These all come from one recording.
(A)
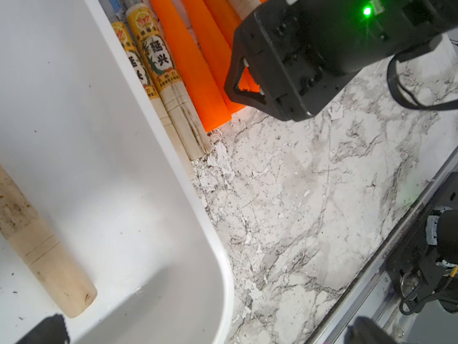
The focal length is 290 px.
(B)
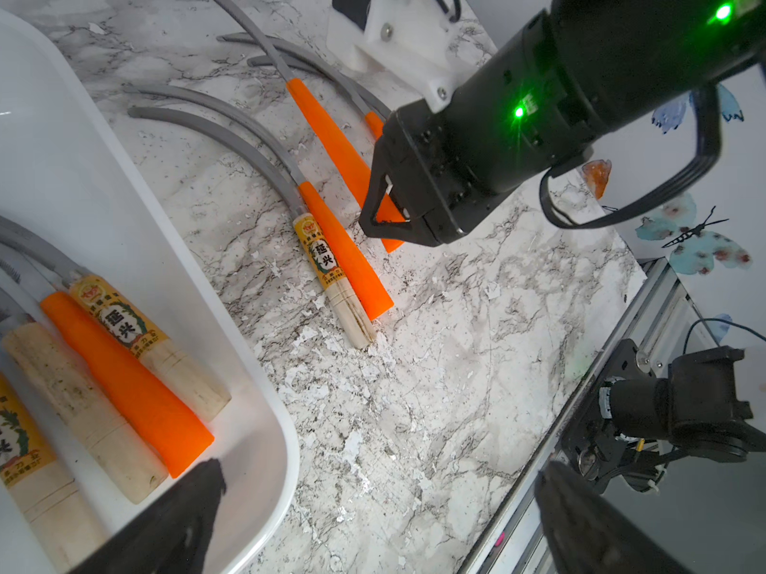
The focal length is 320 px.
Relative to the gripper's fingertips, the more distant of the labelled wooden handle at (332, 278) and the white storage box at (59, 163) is the white storage box.
